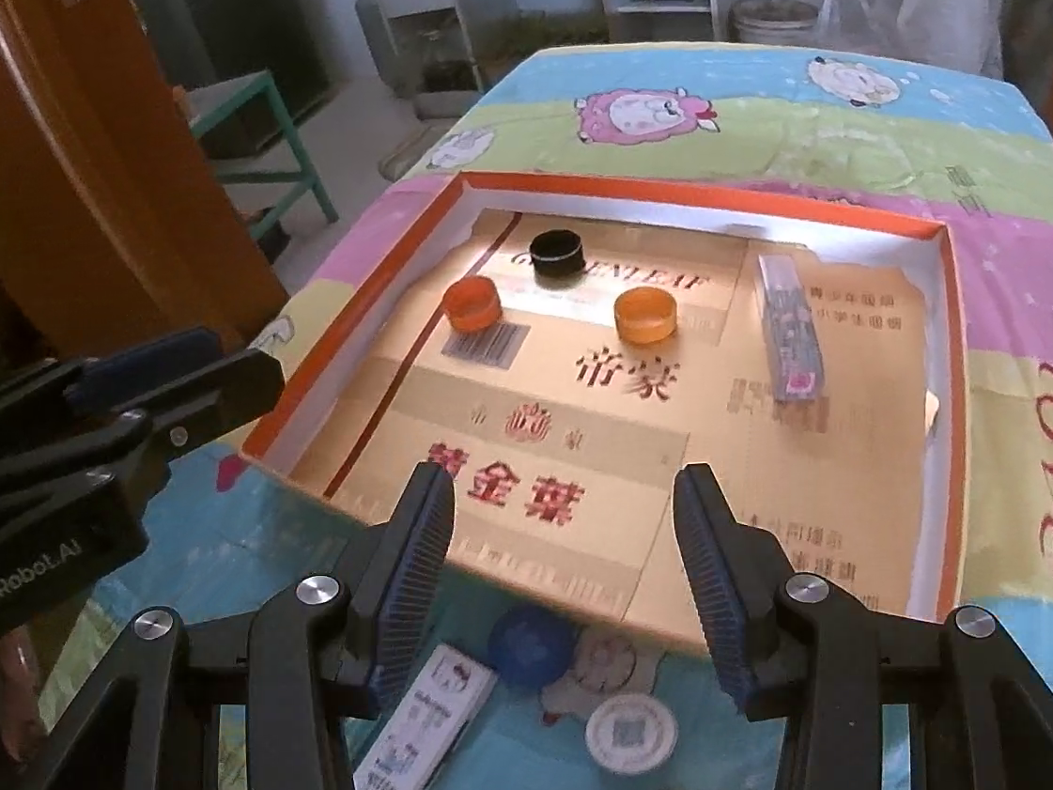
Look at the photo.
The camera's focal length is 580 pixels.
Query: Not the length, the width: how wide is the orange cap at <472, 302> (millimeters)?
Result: 31mm
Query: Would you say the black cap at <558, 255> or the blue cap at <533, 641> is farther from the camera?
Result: the black cap
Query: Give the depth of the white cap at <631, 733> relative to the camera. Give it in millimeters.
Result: 155mm
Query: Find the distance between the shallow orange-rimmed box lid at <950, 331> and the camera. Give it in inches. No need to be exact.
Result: 9in
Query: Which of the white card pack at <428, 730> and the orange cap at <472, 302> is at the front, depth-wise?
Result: the white card pack
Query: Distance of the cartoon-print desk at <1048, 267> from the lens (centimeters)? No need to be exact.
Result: 26cm
